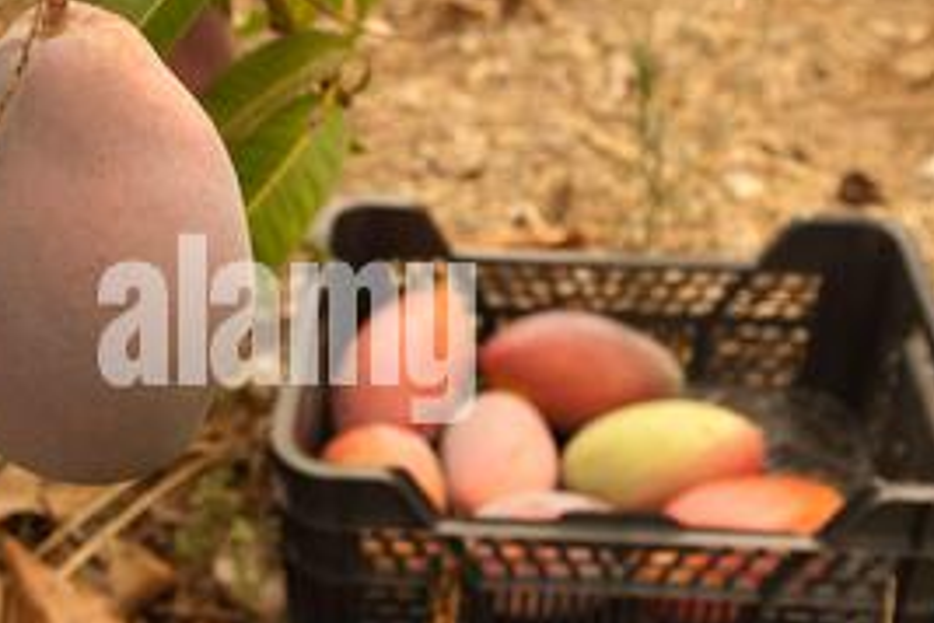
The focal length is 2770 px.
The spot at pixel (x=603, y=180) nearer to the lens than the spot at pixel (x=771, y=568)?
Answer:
no
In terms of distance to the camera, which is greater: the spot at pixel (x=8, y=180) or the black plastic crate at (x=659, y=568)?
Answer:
the black plastic crate at (x=659, y=568)
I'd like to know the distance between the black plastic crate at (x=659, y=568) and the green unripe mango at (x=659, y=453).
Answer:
10 centimetres
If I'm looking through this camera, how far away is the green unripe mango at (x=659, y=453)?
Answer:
157 centimetres
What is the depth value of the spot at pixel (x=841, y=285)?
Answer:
169 centimetres
